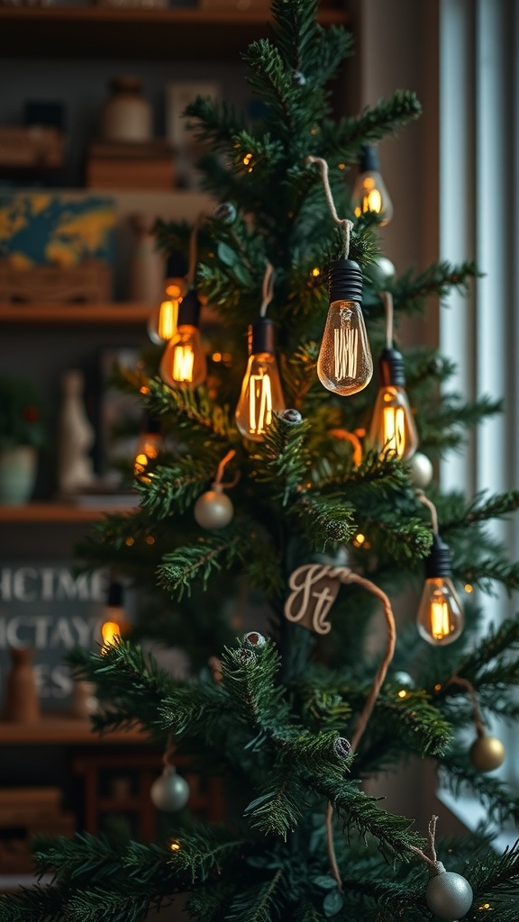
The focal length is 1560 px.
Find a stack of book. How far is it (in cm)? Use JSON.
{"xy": [131, 165], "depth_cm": 287.3}
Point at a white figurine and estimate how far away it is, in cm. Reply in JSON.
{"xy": [74, 438], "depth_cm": 287.3}
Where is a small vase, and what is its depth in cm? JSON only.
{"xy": [125, 112], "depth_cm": 287.3}
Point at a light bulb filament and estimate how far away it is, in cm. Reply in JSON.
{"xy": [260, 403], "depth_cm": 158.8}
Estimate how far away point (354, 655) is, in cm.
203.6
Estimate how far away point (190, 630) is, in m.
2.077
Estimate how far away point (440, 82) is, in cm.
245.4
